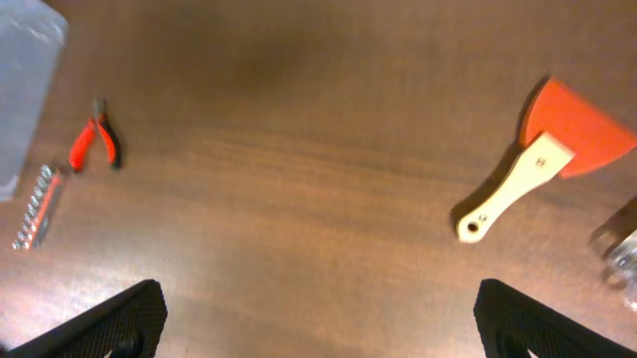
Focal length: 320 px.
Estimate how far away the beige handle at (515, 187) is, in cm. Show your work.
Physical span: about 13.2 cm
Edges: (462, 240), (560, 143)
Apparent span = sqrt((560 - 462)^2 + (240 - 143)^2) = 138 px
Distance = focal length * physical span / apparent span = 320 * 13.2 / 138 = 30.6 cm
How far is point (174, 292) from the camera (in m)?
0.398
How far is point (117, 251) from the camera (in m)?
0.427
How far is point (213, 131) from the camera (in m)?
0.419
